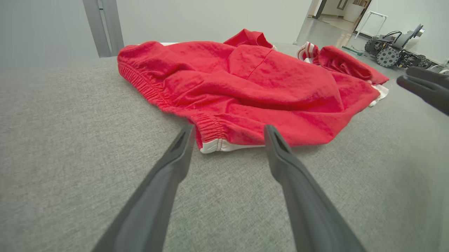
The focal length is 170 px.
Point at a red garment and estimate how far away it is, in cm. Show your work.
Location: (240, 88)
Endpoints: (145, 97), (376, 97)
Apparent size = 376 − 145 = 231 px
Real size ≈ 28.2 cm
Distance = focal length × real size ÷ apparent size = 170 × 28.2 ÷ 231 = 20.8 cm
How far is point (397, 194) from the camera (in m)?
0.178
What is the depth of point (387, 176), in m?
0.191
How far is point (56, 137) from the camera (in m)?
0.144
